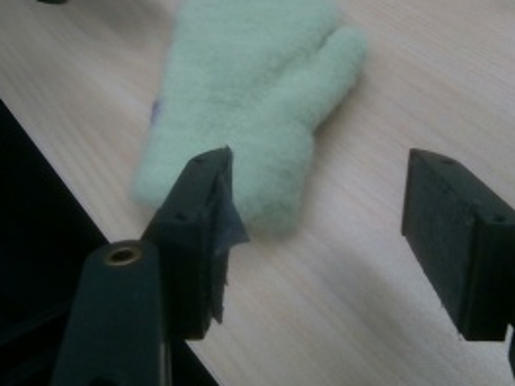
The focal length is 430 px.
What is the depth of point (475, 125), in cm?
16.0
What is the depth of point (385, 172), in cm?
15.4
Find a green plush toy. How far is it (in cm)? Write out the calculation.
Pixel: (264, 59)
Opposite edges: (166, 74), (326, 116)
Apparent size = √((326 - 166)² + (116 - 74)²) = 165 px
Physical size ≈ 6.2 cm
Distance from the camera = focal length · physical size / apparent size = 430 · 6.2 / 165 = 16.2 cm
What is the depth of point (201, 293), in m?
0.071
